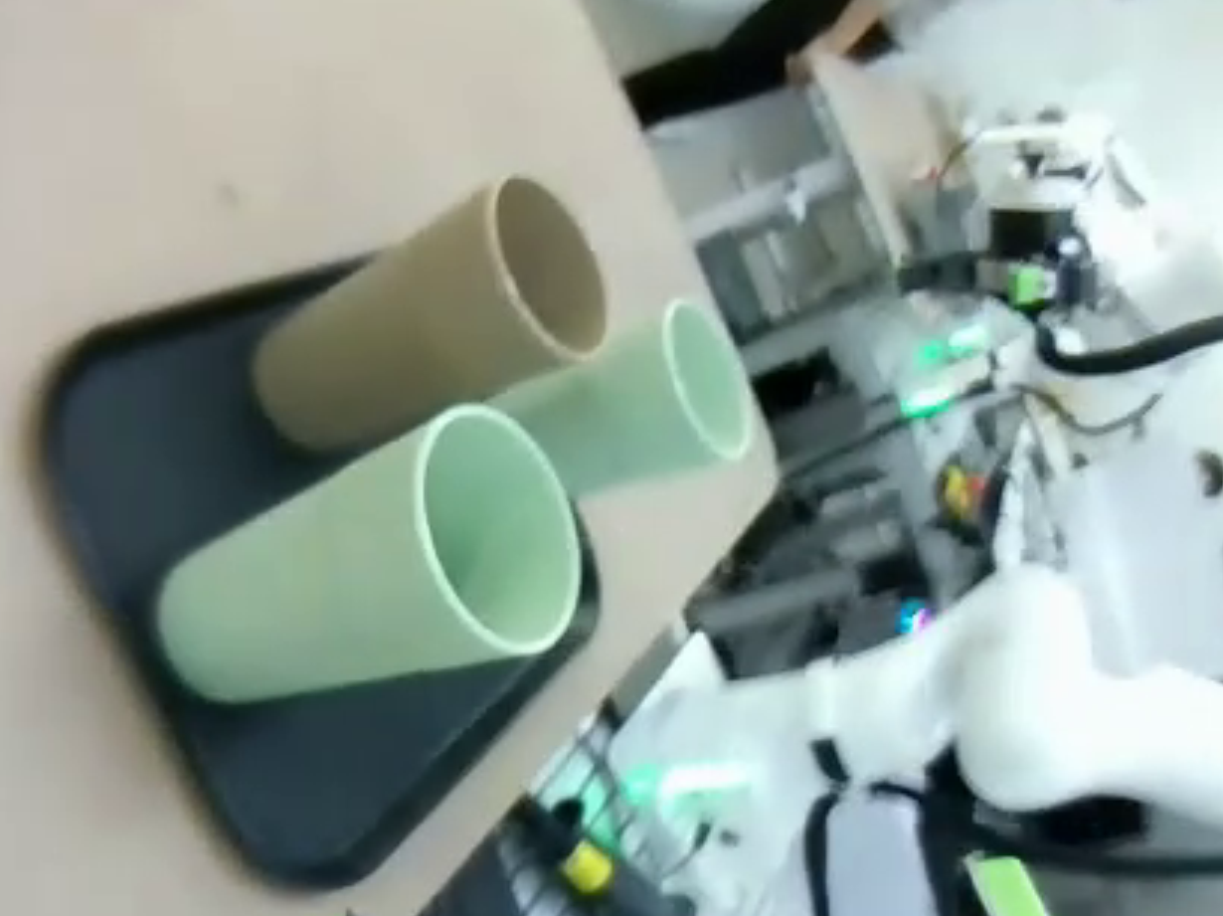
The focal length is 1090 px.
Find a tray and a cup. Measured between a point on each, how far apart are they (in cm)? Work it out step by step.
Tray: pixel (168, 458), depth ≈ 44.7 cm
Cup: pixel (365, 601), depth ≈ 34.3 cm
Offset across the image ≈ 12.5 cm
Depth offset = 44.7 - 34.3 = 10.4 cm
Straight-line distance = sqrt(offset across the image^2 + depth offset^2) = sqrt(12.5^2 + 10.4^2) = 16.3 cm
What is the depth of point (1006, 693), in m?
0.793
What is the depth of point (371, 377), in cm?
46.8
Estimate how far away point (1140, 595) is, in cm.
216.1
